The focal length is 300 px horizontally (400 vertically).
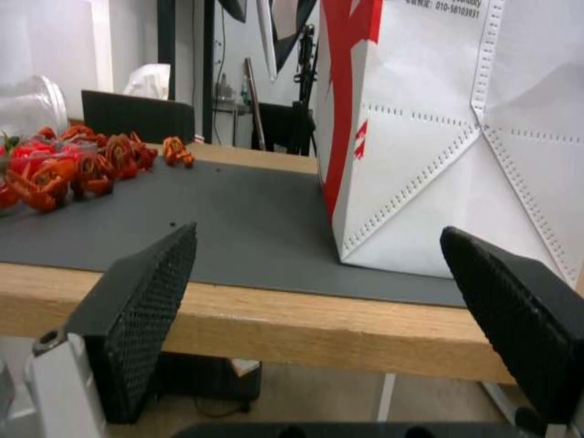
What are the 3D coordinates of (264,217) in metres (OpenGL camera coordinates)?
(-0.032, 0.001, -0.336)

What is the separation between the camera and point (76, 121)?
0.766 meters

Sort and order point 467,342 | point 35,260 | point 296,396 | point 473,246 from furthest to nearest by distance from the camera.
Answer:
point 296,396 → point 35,260 → point 467,342 → point 473,246

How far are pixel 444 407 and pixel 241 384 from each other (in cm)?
83.9

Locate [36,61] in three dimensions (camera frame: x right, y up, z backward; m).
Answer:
(-0.648, 0.297, -0.741)

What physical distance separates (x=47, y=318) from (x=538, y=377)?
240 millimetres

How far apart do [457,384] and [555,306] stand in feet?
4.999

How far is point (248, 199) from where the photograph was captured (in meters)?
0.391

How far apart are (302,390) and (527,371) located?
1244mm

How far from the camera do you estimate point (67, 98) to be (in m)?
0.759

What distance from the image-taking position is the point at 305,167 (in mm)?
636

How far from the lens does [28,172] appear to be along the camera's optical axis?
283 mm

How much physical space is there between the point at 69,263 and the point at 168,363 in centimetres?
112.5

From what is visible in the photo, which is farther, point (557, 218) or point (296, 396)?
point (296, 396)

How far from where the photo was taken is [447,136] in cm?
22.7

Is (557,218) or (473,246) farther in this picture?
(557,218)

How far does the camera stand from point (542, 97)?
21.7 centimetres

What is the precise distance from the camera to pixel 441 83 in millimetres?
220

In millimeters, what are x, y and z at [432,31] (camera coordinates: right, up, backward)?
(103, 102, -213)

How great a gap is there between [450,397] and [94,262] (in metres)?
1.440

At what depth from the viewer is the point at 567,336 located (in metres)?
0.068

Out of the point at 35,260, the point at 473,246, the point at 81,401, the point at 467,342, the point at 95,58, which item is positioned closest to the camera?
the point at 81,401

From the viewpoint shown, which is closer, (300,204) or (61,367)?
(61,367)
